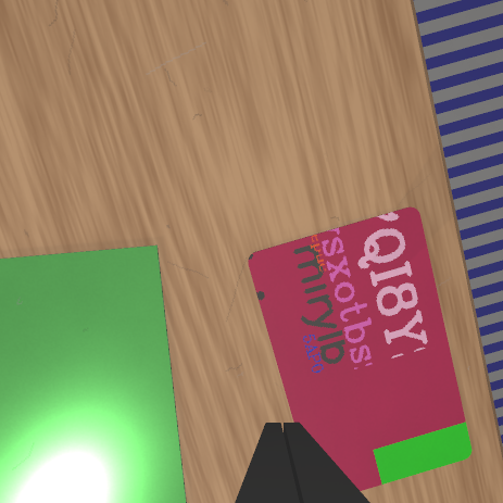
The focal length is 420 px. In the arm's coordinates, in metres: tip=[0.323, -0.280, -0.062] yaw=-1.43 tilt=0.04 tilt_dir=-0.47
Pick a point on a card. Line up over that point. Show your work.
Card: pixel (364, 347)
Going straight down, the gripper lands at: (270, 393)
Error right in the image ~ 0.029 m
Error up in the image ~ 0.015 m
Image right, in the arm's axes = (cos(yaw), sin(yaw)) = (cos(-1.43), sin(-1.43)) = (0.140, -0.990)
Image up, in the arm's axes = (-sin(yaw), cos(yaw)) = (0.990, 0.140)
Move = error right * image right + error up * image up = 0.029 * (0.140, -0.990) + 0.015 * (0.990, 0.140) = (0.019, -0.027) m
New position = tip + move = (0.323, -0.280) + (0.019, -0.027) = (0.342, -0.307) m
Distance to move = sqrt(0.019**2 + (-0.027)**2) = 0.033 m
Already lined up (within 0.02 m)? 0.033 >= 0.02, so no
